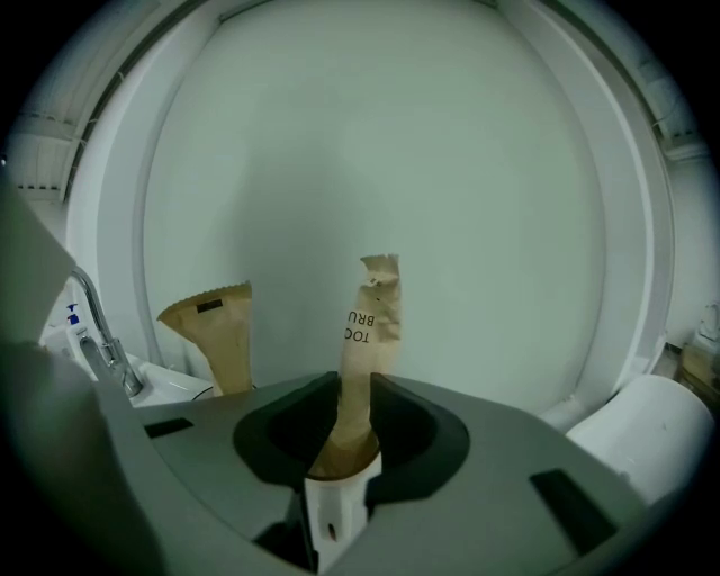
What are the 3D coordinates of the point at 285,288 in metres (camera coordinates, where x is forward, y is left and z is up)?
(0.270, 0.121, 0.000)

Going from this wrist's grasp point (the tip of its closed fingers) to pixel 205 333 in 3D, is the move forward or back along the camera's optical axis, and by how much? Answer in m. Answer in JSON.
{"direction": "back", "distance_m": 0.036}

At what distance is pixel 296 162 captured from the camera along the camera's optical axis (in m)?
0.255

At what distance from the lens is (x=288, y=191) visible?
0.863 ft

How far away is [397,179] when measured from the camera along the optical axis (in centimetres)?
25.4

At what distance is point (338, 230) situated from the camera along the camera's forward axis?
26.4 cm

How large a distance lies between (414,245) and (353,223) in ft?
0.341

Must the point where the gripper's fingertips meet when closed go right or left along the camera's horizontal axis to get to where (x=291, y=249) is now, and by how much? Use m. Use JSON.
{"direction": "left", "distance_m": 0.102}

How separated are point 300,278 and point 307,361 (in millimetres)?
145

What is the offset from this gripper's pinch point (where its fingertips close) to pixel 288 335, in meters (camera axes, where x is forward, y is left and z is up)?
(0.168, 0.112, -0.028)

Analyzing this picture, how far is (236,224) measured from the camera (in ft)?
0.886

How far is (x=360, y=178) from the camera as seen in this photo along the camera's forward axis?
0.256 m

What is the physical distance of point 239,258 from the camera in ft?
0.891

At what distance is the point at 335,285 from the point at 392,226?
0.130 meters

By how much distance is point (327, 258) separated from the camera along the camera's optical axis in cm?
26.6

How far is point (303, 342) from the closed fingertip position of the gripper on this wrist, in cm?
19.4

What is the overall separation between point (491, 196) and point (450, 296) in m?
0.211

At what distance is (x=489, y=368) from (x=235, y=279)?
51.6 cm

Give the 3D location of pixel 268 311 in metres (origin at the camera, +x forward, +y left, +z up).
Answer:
(0.273, 0.155, -0.039)

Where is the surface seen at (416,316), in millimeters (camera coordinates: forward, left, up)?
(264, -95, -45)

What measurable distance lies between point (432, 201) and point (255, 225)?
12.27 inches

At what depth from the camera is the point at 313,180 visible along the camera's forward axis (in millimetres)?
259
